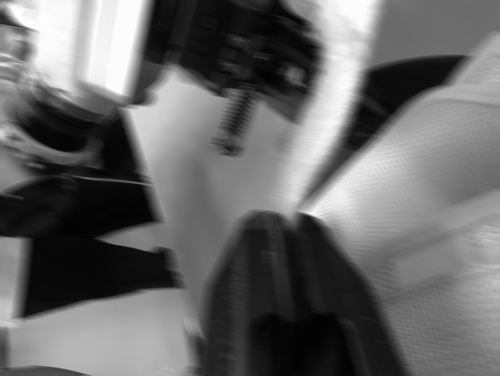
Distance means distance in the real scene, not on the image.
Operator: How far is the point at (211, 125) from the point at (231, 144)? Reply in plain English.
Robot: Roughly 0.082 meters in a straight line.
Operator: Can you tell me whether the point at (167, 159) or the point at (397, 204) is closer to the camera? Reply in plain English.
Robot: The point at (397, 204), it seems.
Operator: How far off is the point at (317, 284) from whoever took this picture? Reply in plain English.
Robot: Maybe 0.060 meters.
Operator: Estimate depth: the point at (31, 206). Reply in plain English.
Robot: It's about 0.213 meters away.
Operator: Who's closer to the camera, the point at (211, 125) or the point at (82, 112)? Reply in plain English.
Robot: Pretty sure it's the point at (82, 112).
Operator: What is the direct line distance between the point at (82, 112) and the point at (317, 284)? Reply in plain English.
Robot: They're about 0.183 meters apart.
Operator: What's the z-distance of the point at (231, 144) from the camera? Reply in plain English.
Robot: Looks like 0.178 meters.
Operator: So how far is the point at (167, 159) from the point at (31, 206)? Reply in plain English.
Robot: About 0.117 meters.
